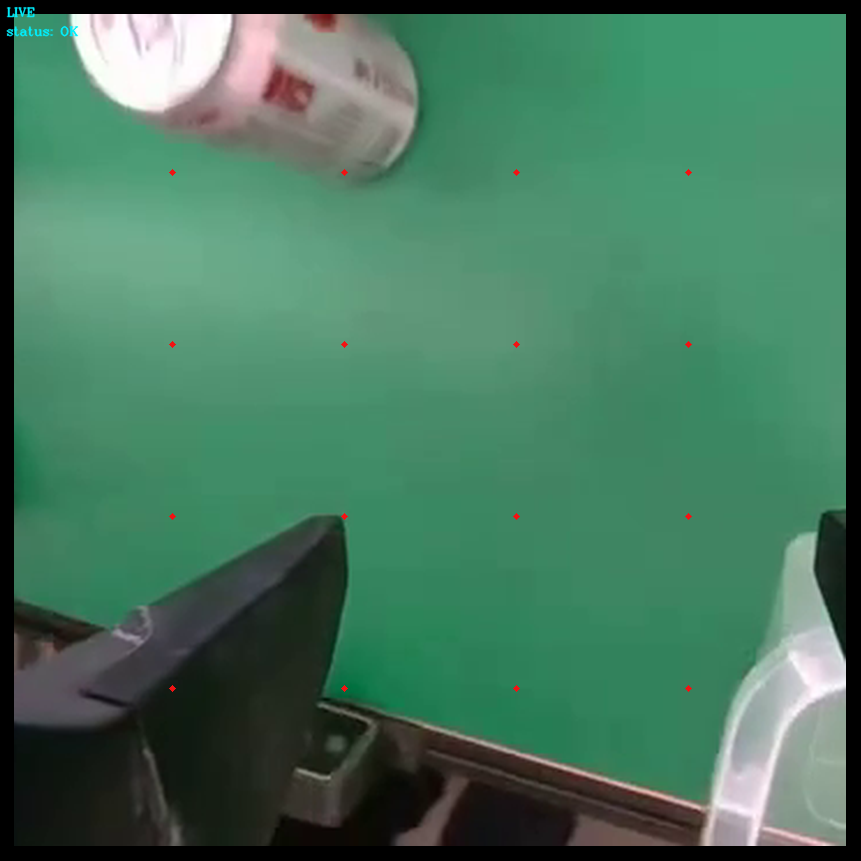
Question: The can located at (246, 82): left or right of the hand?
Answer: left

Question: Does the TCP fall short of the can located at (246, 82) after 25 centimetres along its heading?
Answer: no

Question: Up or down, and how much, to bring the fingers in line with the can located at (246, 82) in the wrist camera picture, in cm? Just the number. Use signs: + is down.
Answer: -7.4

